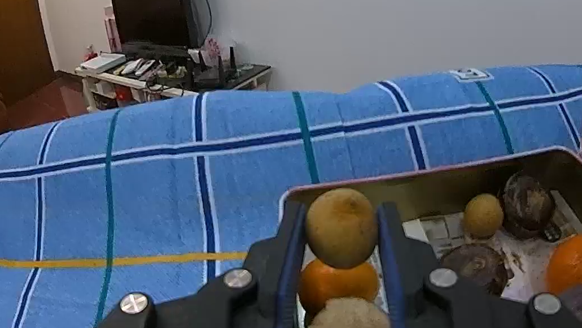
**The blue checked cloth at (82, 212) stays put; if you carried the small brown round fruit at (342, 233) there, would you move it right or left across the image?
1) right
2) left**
2

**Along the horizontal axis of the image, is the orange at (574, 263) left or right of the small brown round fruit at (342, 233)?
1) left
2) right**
2

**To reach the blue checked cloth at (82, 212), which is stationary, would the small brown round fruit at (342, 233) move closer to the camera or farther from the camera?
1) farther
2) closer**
1

